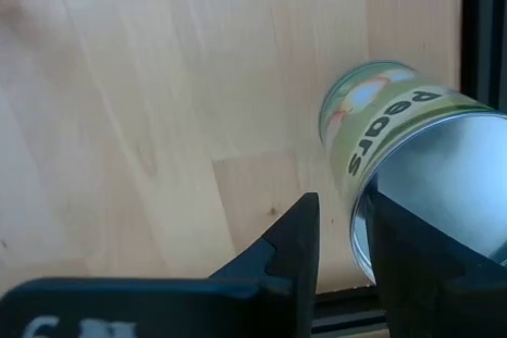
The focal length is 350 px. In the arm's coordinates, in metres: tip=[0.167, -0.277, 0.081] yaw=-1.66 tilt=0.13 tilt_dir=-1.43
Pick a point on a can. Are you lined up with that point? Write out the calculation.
Can: at (461, 162)
Spot straight below the gripper: (333, 193)
Offset right in the picture ≈ 0.041 m
Offset up in the picture ≈ 0.012 m
Picture right, in the arm's axes = (cos(yaw), sin(yaw)) = (cos(-1.66), sin(-1.66)) = (-0.089, -0.996)
Picture up, in the arm's axes = (-sin(yaw), cos(yaw)) = (0.996, -0.089)
Move = offset right × picture right + offset up × picture up = 0.041 × (-0.089, -0.996) + 0.012 × (0.996, -0.089) = (0.008, -0.042) m
New position = tip + move = (0.167, -0.277) + (0.008, -0.042) = (0.175, -0.319) m
Length of the move = √(0.008² + (-0.042)²) = 0.043 m
Lined up (within 0.02 m)? 0.043 ≥ 0.02, so no
